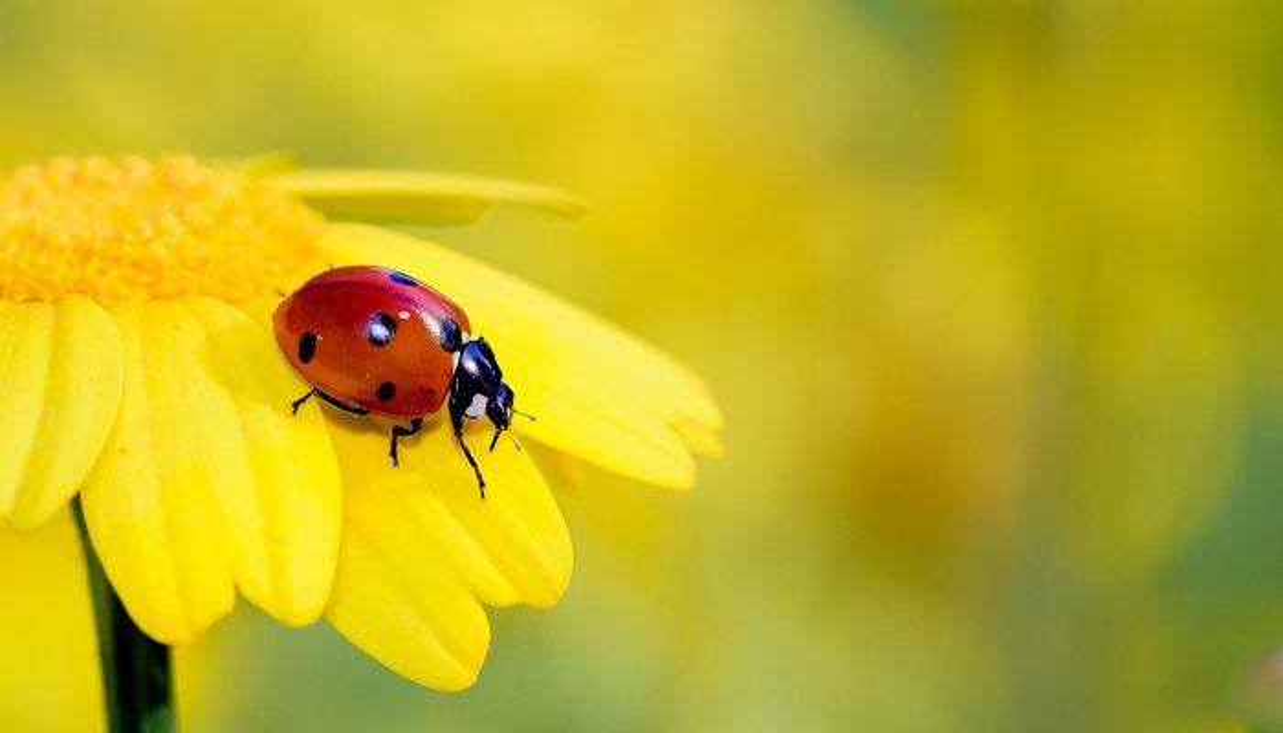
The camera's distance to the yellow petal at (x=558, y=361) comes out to 7.3 cm.
